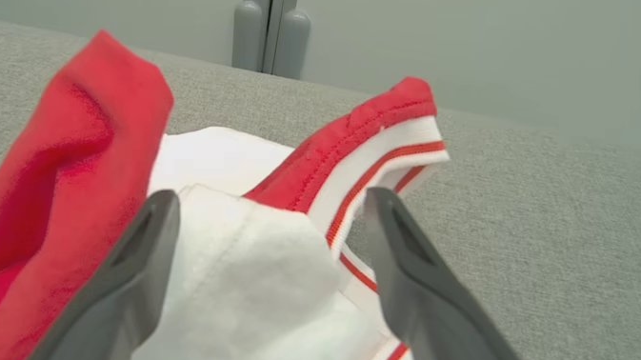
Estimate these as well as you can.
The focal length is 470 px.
- Which object has the greater depth, the point at x=26, y=150 or the point at x=318, y=194? Tell me briefly.
- The point at x=318, y=194.
- Which sits closer to the camera, the point at x=621, y=66 or the point at x=25, y=106, in this frame? Answer in a sentence.
- That's the point at x=25, y=106.
- does the point at x=130, y=166 sit closer to the lens than the point at x=605, y=35 does
- Yep.
- Report the depth value at the point at x=20, y=211. Answer in cm. Answer in a sentence.
- The point at x=20, y=211 sits about 12 cm away.
- Give the 3D distance separating the point at x=130, y=166 and the point at x=318, y=194. Answer in cm. Tell me briefly.
- ~6 cm
- Estimate the distance that separates the point at x=621, y=66 and the point at x=25, y=106. Answer in cm. Tell me briefly.
- Somewhere around 69 cm.
